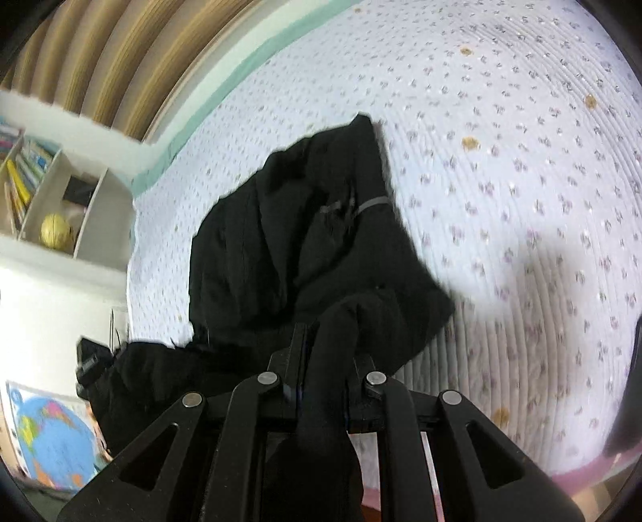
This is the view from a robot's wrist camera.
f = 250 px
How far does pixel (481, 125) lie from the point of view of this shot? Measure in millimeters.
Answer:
213
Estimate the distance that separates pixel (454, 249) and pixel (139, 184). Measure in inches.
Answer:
55.8
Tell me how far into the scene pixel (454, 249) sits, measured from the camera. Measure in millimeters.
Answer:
220
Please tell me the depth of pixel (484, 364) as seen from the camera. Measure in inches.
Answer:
7.0
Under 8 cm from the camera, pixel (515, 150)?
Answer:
No.
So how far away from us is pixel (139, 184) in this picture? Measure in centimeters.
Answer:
101.4
